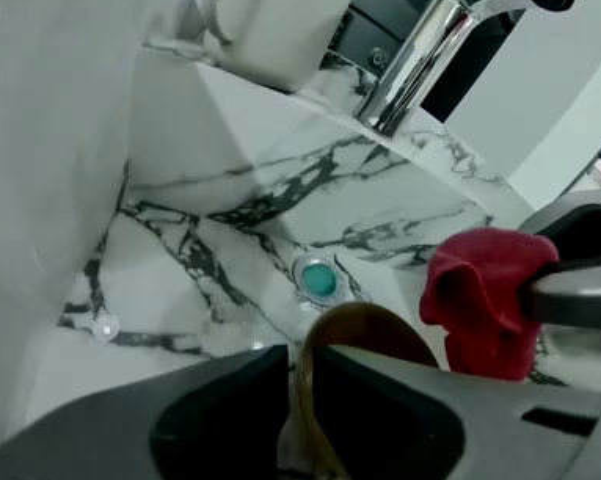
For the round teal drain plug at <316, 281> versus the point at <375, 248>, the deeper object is the point at <375, 248>.
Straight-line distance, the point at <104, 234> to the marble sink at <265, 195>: 0.140 m.
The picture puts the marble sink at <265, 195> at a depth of 0.206 m.
